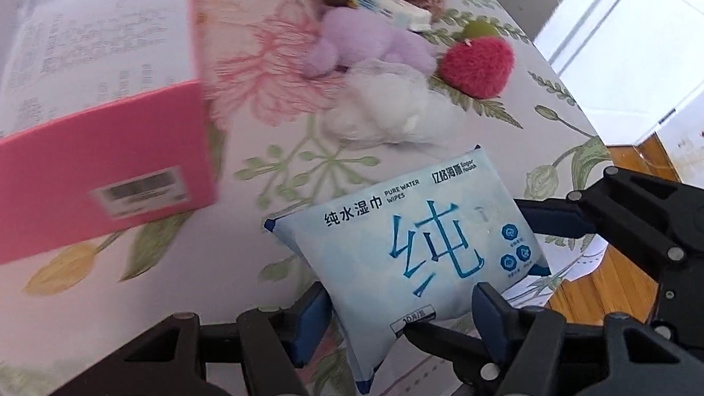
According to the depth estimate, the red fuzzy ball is 12.3 inches from the camera.
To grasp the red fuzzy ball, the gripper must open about 2.2 inches.
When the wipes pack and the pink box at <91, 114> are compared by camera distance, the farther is the wipes pack.
